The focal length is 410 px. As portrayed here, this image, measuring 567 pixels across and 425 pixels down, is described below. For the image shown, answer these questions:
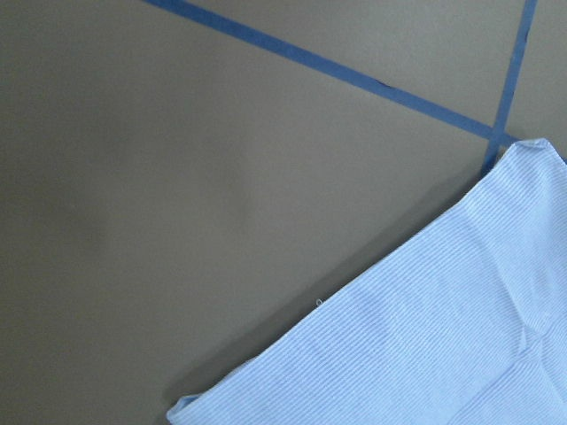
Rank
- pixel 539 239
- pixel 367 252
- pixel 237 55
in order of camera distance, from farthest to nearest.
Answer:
pixel 539 239
pixel 367 252
pixel 237 55

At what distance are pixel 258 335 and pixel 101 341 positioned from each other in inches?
3.66

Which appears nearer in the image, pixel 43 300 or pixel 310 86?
pixel 43 300

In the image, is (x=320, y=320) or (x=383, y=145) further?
(x=383, y=145)

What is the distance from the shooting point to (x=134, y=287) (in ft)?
0.803

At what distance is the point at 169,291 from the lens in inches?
9.82

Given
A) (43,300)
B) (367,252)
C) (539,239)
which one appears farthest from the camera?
(539,239)

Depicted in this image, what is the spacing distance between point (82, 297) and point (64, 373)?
4.5cm

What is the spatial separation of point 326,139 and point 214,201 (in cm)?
8.3

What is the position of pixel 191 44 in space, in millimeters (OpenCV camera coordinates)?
(-56, -104, 250)

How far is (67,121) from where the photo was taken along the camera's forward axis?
0.772 ft

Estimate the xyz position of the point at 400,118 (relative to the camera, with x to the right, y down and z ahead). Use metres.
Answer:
(0.079, -0.066, 0.281)

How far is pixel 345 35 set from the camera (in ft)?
0.890

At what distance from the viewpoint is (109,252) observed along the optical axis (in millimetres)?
241

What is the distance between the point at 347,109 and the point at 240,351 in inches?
6.73

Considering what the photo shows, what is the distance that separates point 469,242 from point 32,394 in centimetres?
28.7

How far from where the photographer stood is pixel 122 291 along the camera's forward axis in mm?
243

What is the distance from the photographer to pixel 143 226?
9.66 inches

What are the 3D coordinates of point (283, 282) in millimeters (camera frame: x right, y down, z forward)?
(-1, 43, 265)

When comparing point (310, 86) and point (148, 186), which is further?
point (310, 86)

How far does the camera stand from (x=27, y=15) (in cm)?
23.0

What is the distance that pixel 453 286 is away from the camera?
0.279 metres

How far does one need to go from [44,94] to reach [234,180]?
117 mm
